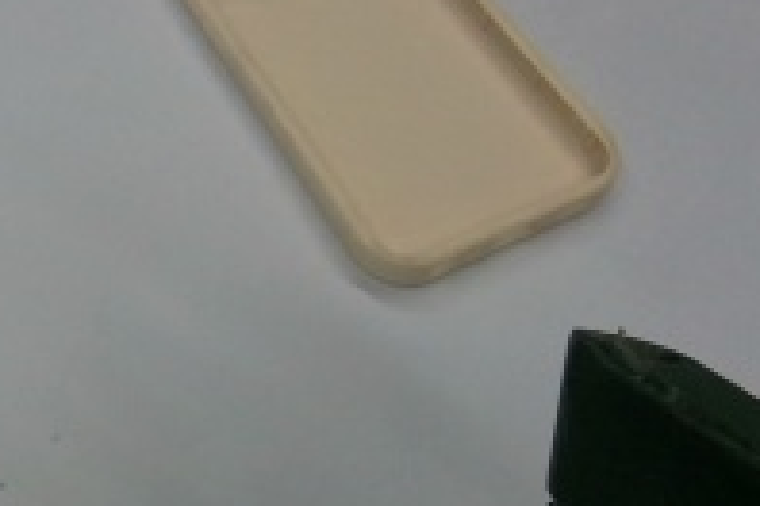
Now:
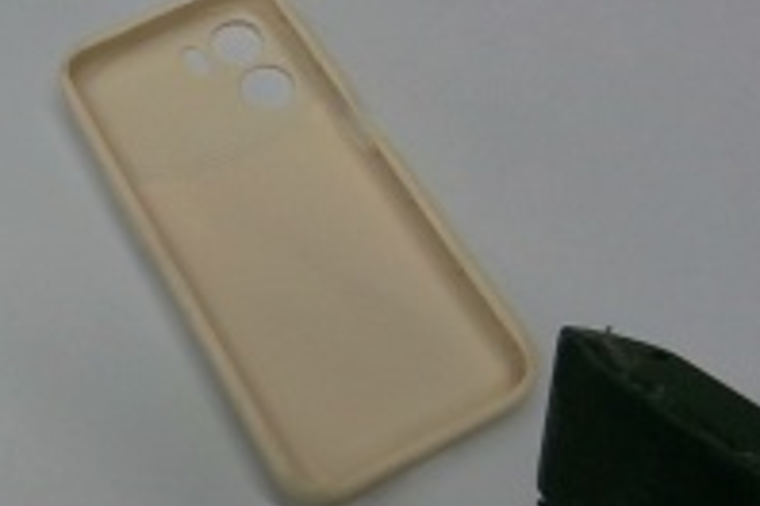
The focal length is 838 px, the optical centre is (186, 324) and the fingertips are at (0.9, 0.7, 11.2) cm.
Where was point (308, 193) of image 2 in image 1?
[383, 17]
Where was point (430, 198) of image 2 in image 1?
[505, 22]
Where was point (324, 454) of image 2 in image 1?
[407, 237]
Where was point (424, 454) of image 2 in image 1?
[507, 239]
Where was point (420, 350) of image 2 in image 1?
[500, 149]
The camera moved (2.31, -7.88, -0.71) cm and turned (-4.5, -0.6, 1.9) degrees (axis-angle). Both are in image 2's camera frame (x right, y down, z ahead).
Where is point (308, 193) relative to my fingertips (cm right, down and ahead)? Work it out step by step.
In image 1: (383, 17)
Lens distortion: small
Corrected for the turn = (383, 17) rotated by (4.5, 0.6, -1.9) degrees = (387, -68)
Shift in y = -68 - 193 = -261 px
Pixels from centre = -68 - 324 = -392 px
Depth = (focal length * move down - pixels from centre * move ahead) / shift = (838 * (-7.88) - (-392) * (-0.71)) / (-261) = (-6603.44 - 278.32) / (-261) = -6881.76 / (-261) = 26.4 cm
Right of the camera = (x - centre x) * depth / focal length = (308 - 186) * 26.4 / 838 = 3.8 cm
Down from the camera = (y - centre y) * depth / focal length = (193 - 324) * 26.4 / 838 = -4.1 cm
Offset = (right, down, depth) - fingertips = (3.8, -4.1, 26.4) - (0.9, 0.7, 11.2) = (2.9, -4.8, 15.2) cm
Is that point where the fingertips would close? no
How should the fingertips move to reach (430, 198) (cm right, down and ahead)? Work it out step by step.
In image 1: (505, 22)
Lens distortion: small
Corrected for the turn = (505, 22) rotated by (4.5, 0.6, -1.9) degrees = (514, -67)
Shift in y = -67 - 198 = -265 px
Pixels from centre = -67 - 324 = -391 px
Depth = (focal length * move down - pixels from centre * move ahead) / shift = (838 * (-7.88) - (-391) * (-0.71)) / (-265) = (-6603.44 - 277.61) / (-265) = -6881.05 / (-265) = 26.0 cm
Right of the camera = (x - centre x) * depth / focal length = (430 - 186) * 26.0 / 838 = 7.6 cm
Down from the camera = (y - centre y) * depth / focal length = (198 - 324) * 26.0 / 838 = -3.9 cm
Offset = (right, down, depth) - fingertips = (7.6, -3.9, 26.0) - (0.9, 0.7, 11.2) = (6.7, -4.6, 14.8) cm
Is that point where the fingertips would close? no
